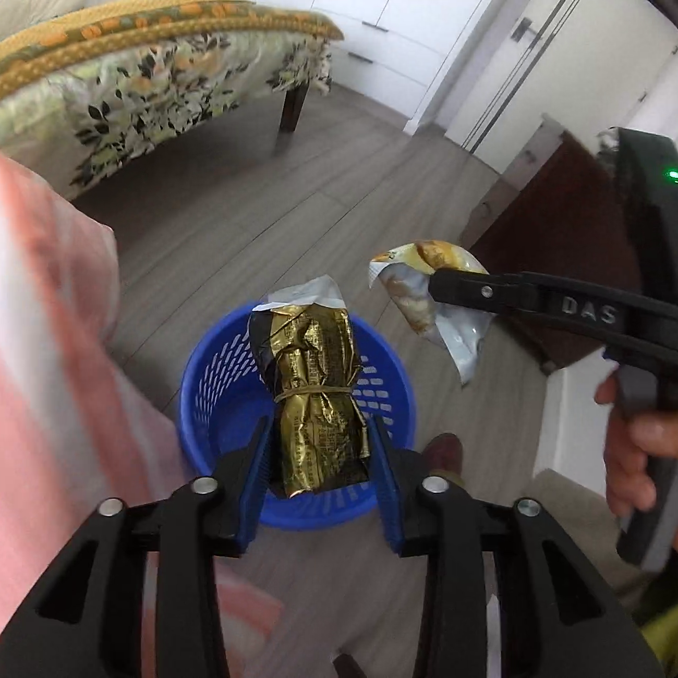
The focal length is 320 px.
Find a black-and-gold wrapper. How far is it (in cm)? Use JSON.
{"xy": [306, 356], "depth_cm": 11.8}
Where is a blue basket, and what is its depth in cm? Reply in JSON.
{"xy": [225, 403], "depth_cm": 49.0}
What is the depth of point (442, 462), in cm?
52.1
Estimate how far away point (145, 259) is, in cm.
62.4
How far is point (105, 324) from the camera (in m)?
0.245
